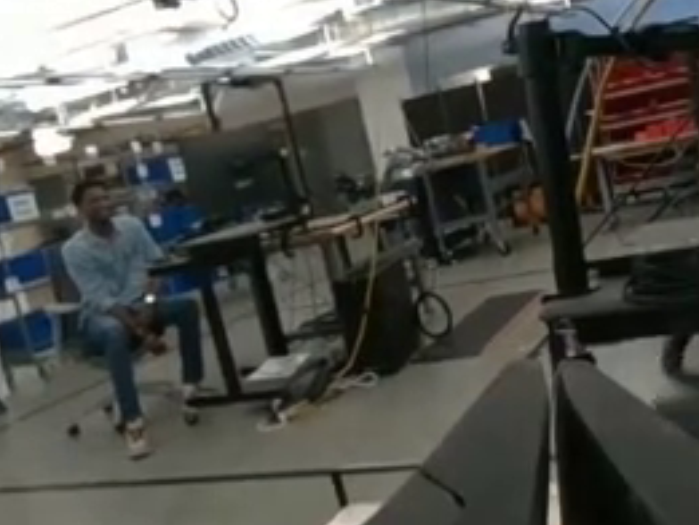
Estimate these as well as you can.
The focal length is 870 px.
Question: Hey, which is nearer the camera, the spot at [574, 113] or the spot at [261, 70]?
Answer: the spot at [574, 113]

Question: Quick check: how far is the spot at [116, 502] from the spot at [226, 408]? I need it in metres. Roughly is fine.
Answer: 1.0 metres

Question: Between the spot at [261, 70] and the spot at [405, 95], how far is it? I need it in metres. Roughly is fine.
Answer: 0.9 metres

